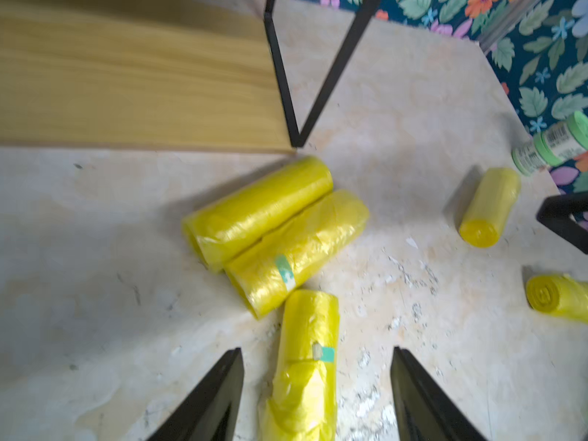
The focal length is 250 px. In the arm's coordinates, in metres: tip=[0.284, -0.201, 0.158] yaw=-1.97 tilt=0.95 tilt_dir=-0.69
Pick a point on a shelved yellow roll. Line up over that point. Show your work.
Shelved yellow roll: at (559, 296)
Spot straight below the gripper: (260, 350)
Error right in the picture ≈ 0.399 m
Error up in the picture ≈ 0.061 m
Picture right, in the arm's axes = (cos(yaw), sin(yaw)) = (cos(-1.97), sin(-1.97)) = (-0.389, -0.921)
Picture up, in the arm's axes = (-sin(yaw), cos(yaw)) = (0.921, -0.389)
Move = error right · picture right + error up · picture up = 0.399 · (-0.389, -0.921) + 0.061 · (0.921, -0.389) = (-0.099, -0.391) m
New position = tip + move = (0.284, -0.201) + (-0.099, -0.391) = (0.185, -0.592) m
Distance to move = √((-0.099)² + (-0.391)²) = 0.403 m
Lined up before moving (within 0.02 m)? 0.403 ≥ 0.02, so no
